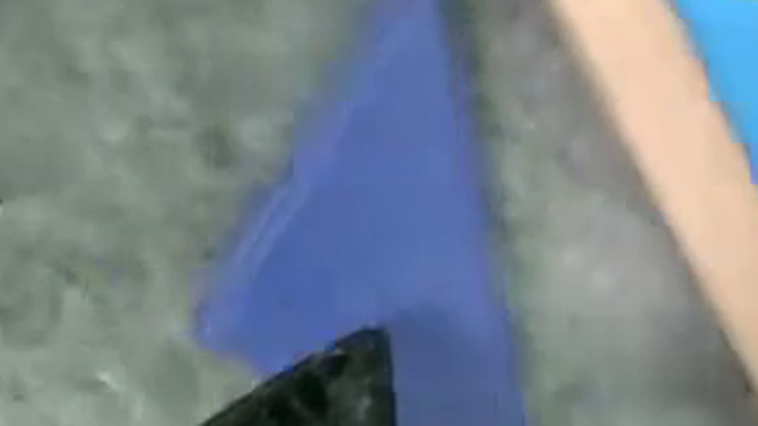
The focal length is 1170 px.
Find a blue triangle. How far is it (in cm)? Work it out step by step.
Location: (369, 235)
Edges: (213, 276), (488, 224)
Size in the image = √((488 − 213)² + (276 − 224)²) = 280 px
True size ≈ 3.3 cm
Depth = focal length × true size ÷ size in the image = 1170 × 3.3 ÷ 280 = 13.8 cm
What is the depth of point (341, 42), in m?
0.130
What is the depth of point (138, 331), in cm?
13.8
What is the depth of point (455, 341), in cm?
13.8
